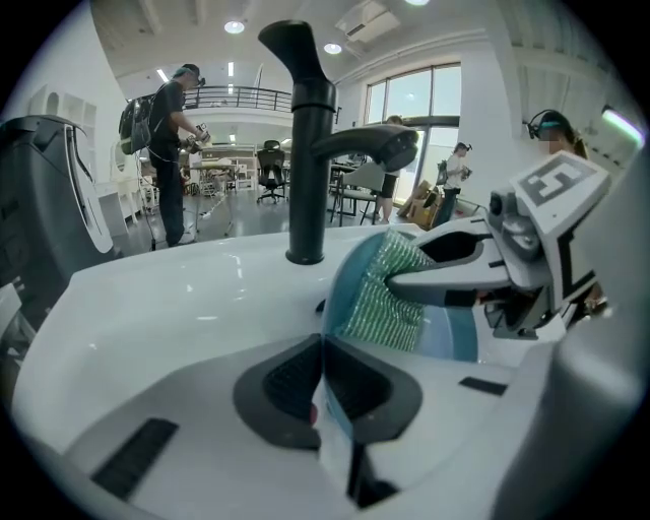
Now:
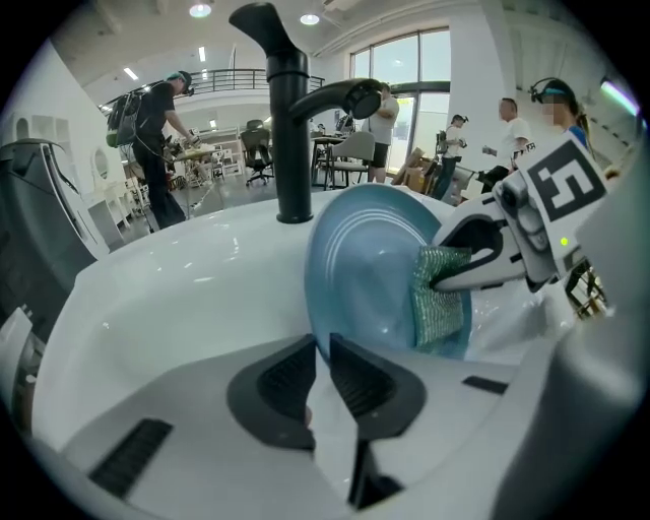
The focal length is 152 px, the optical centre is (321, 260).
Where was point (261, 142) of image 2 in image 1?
[276, 162]
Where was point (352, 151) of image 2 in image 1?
[363, 181]
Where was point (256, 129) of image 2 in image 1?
[272, 149]
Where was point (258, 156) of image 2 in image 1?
[271, 176]
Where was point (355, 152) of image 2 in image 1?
[365, 182]
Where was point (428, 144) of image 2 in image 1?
[433, 177]
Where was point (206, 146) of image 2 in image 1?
[223, 160]
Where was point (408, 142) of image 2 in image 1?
[416, 174]
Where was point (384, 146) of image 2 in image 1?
[392, 178]
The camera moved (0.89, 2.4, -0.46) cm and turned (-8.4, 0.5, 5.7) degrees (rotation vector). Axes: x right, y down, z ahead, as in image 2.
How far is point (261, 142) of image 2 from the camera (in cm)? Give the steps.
Match in image 1: (276, 162)
Lens distortion: too large to triangulate
Depth ≈ 207.0 cm
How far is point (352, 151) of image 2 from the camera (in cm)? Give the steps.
Match in image 1: (363, 181)
Lens distortion: too large to triangulate
Depth ≈ 125.5 cm
